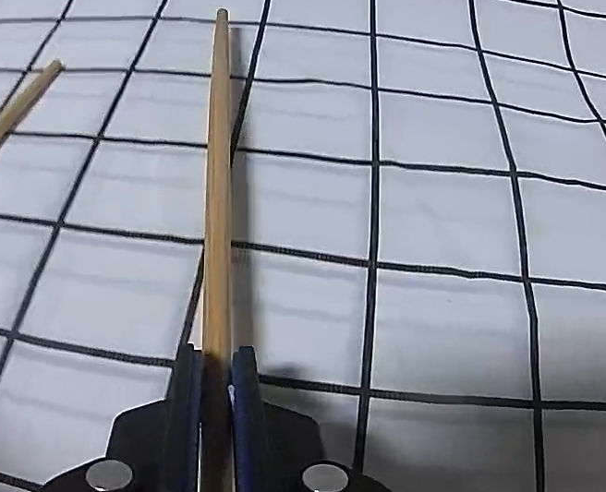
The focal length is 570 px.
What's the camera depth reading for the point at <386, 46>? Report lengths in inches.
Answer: 8.8 inches
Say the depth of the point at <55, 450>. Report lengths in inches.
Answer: 4.8 inches
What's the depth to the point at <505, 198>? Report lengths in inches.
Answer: 6.9 inches
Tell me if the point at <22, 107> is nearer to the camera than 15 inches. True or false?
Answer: true
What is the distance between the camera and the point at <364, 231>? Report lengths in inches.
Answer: 6.6 inches
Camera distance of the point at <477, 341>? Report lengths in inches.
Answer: 5.8 inches
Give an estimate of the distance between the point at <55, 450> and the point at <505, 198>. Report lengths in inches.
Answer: 5.9 inches
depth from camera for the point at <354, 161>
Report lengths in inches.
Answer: 7.2 inches
